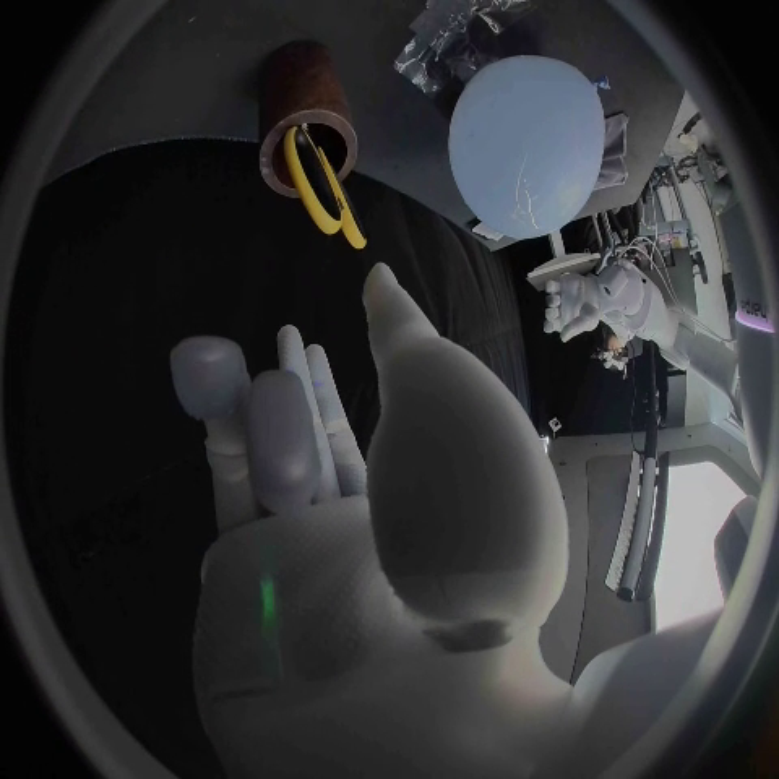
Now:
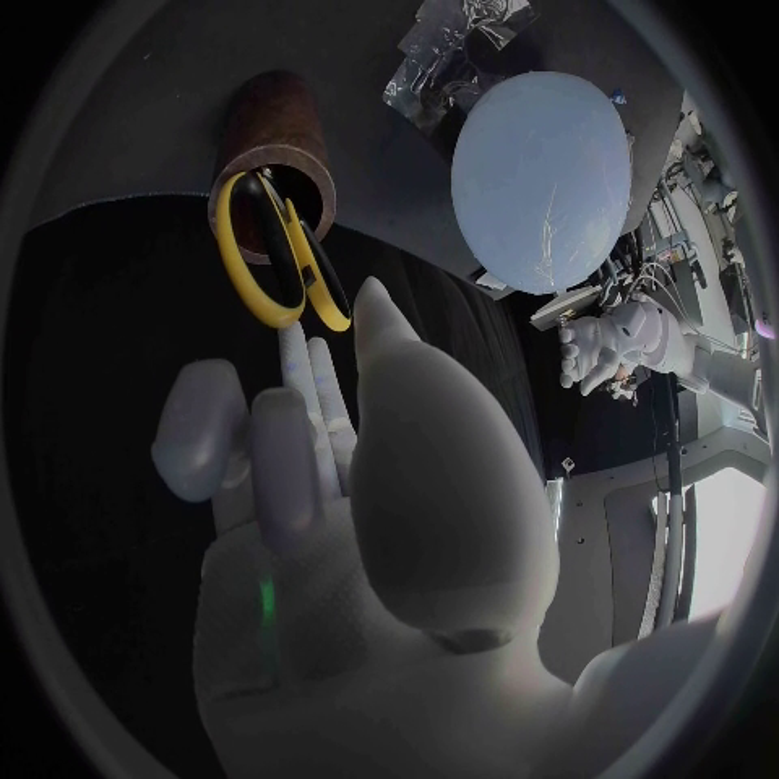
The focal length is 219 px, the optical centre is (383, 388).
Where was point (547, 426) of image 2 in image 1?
[537, 384]
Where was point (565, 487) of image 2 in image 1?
[550, 446]
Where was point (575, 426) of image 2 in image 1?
[564, 388]
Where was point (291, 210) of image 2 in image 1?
[324, 160]
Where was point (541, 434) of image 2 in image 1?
[530, 391]
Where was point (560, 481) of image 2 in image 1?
[546, 439]
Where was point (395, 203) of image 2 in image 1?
[400, 153]
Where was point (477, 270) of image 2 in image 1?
[472, 219]
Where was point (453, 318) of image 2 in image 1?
[450, 265]
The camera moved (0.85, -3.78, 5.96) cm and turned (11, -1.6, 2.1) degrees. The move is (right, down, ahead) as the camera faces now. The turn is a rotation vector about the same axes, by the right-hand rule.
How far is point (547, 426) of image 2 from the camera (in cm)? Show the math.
Same point in image 1: (537, 384)
Lens distortion: too large to triangulate
Estimated depth: about 227.7 cm
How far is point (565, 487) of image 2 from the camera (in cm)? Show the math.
Same point in image 1: (550, 446)
Lens distortion: too large to triangulate
Estimated depth: about 198.4 cm
